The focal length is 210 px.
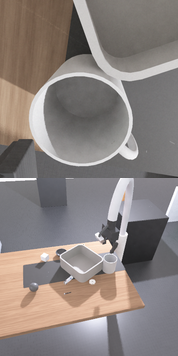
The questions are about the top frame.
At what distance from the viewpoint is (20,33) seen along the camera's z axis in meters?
0.256

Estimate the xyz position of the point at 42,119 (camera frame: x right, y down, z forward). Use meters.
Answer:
(-0.045, 0.030, 0.206)

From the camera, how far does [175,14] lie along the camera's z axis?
0.236 metres

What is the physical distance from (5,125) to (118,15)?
0.211m

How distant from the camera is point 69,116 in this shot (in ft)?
0.890

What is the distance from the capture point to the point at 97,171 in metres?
1.417

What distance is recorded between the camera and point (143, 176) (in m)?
1.412

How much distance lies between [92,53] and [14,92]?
15.0 cm

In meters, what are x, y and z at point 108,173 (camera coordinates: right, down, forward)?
(0.134, 0.580, 1.417)

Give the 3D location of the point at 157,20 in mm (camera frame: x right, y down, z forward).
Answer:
(80, -81, 240)

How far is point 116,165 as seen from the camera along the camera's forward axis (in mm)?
308

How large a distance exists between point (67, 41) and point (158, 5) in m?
0.115

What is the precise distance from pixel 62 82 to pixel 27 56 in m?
0.054

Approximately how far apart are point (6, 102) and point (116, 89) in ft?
0.588

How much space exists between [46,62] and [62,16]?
60 millimetres

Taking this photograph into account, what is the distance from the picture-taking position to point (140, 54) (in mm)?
241

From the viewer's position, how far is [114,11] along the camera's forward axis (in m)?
0.239

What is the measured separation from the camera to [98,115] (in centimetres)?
27.9
